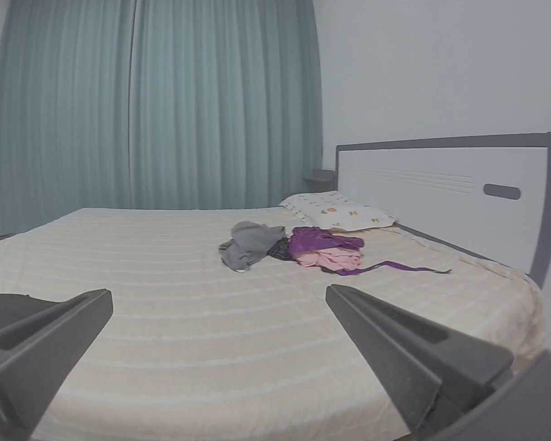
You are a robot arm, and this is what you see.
From the viewpoint of this photo, the surface at [156, 301] is 2 ft away.
From the viewpoint of this photo, the surface at [391, 126] is 4 ft away.
From the viewpoint of this photo, the surface at [187, 82] is 5 ft away.
From the viewpoint of this photo, the surface at [138, 81] is 5 ft away.
From the viewpoint of this photo, the surface at [299, 74] is 6 ft away.
From the viewpoint of this photo, the surface at [36, 6] is 3 ft away.
